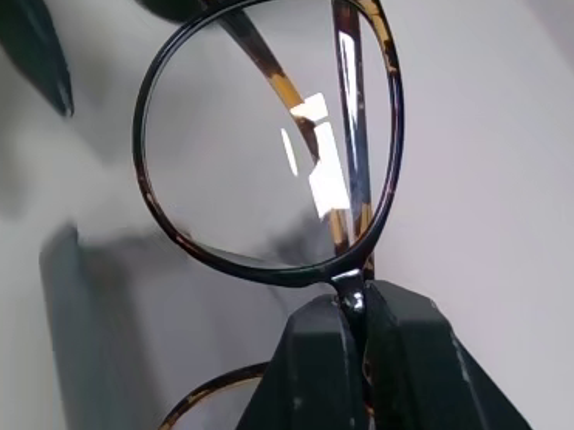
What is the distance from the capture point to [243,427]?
0.218 feet

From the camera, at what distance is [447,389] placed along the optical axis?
6.6cm

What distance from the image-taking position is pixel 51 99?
0.818ft

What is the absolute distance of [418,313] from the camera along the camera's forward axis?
0.080 m

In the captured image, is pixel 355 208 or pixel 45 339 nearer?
pixel 355 208

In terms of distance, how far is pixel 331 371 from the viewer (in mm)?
69

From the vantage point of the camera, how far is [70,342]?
21.6cm

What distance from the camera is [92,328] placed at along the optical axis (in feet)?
0.729

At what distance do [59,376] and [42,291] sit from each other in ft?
0.116

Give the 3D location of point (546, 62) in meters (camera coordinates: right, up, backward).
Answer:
(0.226, 0.132, -0.541)

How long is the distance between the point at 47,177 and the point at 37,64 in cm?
4.5

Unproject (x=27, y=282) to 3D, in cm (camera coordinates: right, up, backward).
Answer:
(-9.7, -2.5, -22.7)

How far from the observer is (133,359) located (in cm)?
22.0

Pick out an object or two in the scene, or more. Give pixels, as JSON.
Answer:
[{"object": "glasses", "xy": [268, 138]}]

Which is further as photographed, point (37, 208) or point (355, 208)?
point (37, 208)

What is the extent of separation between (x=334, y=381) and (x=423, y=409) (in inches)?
0.41
